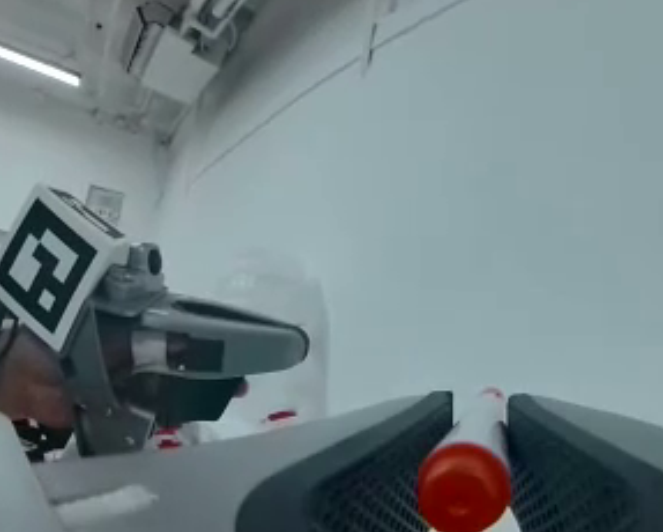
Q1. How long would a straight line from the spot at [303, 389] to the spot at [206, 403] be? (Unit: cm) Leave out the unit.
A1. 88.8

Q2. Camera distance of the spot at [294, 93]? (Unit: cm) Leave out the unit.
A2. 169.2

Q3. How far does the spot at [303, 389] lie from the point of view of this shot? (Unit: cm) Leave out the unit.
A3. 110.7

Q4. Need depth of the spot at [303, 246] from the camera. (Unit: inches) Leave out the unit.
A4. 51.9

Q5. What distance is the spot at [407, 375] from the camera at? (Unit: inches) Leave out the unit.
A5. 32.0

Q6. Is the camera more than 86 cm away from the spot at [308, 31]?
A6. yes

